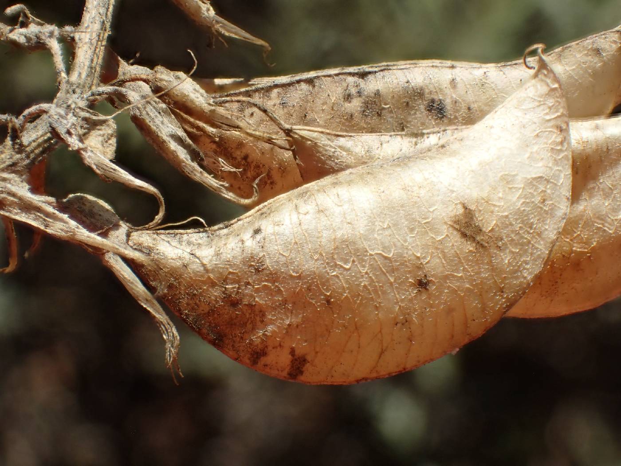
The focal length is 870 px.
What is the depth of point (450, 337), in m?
0.04
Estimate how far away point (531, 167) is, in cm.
4.0
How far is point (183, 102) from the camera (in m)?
0.04
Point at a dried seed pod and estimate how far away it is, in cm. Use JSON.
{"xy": [379, 251], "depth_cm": 3.8}
